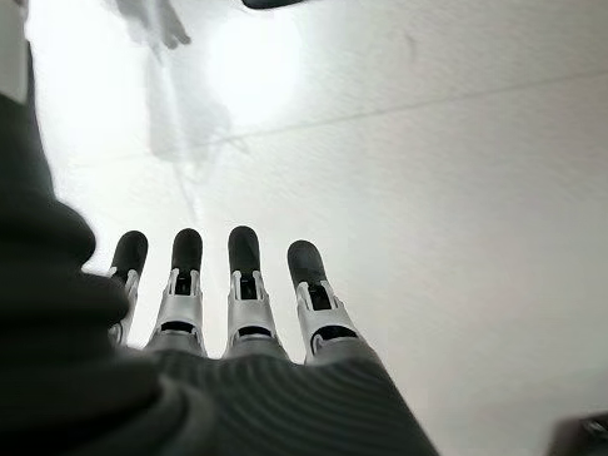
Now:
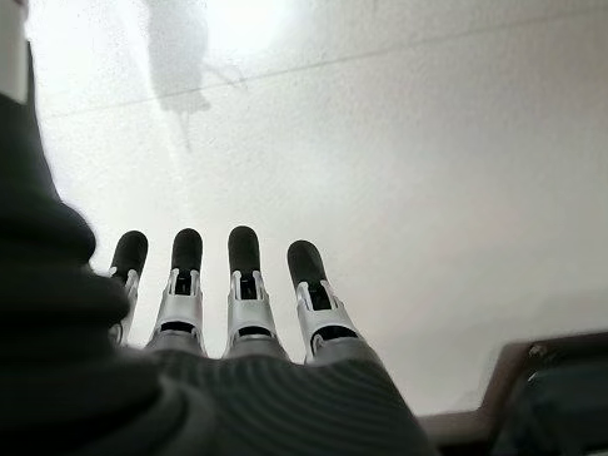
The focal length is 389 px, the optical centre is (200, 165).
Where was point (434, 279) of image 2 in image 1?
[481, 349]
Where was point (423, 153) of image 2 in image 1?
[466, 210]
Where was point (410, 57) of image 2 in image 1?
[450, 110]
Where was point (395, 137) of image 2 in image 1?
[436, 192]
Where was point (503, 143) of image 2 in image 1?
[550, 201]
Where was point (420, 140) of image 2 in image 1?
[463, 197]
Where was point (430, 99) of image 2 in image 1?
[472, 154]
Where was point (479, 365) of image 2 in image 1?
[530, 446]
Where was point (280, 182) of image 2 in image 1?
[313, 237]
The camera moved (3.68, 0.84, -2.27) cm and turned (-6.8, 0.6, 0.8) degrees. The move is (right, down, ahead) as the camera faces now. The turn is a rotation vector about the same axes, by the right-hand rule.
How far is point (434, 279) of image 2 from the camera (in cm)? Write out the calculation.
In image 1: (481, 349)
Lens distortion: too large to triangulate
Depth ≈ 73.2 cm
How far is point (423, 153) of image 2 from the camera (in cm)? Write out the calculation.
In image 1: (466, 210)
Lens distortion: too large to triangulate
Depth ≈ 61.1 cm
